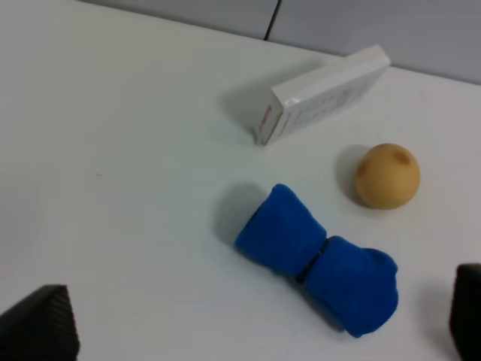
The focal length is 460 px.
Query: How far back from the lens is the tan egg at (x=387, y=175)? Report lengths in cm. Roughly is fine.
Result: 45
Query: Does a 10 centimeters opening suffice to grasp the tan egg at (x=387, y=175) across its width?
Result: yes
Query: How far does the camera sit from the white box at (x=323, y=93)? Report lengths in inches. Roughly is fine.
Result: 17
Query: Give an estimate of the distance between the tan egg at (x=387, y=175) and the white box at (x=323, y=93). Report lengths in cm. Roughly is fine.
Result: 10
